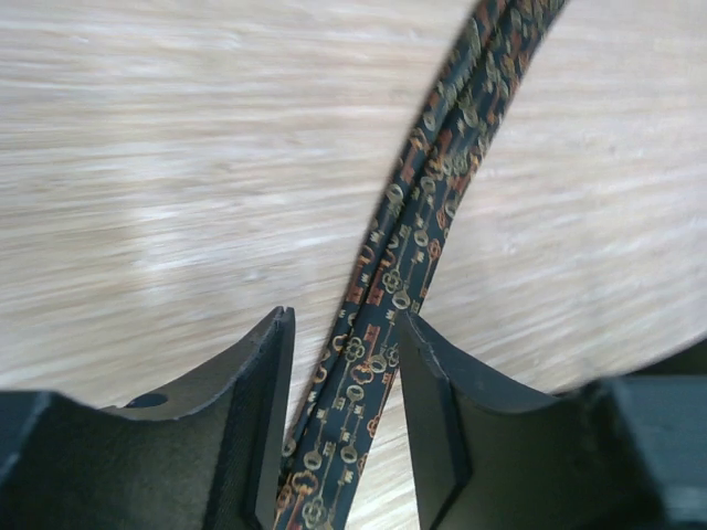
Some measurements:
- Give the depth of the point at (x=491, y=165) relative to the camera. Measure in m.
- The camera is 0.277 m from the point at (x=491, y=165).
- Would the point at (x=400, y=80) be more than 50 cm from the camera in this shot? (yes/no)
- no
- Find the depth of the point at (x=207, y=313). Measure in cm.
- Close to 19.4 cm.
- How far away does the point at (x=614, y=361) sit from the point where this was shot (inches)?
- It's roughly 13.3 in from the lens.
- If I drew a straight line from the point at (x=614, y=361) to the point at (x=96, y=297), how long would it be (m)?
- Somewhere around 0.354 m.
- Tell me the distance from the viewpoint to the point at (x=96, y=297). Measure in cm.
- 17.3 cm from the camera.
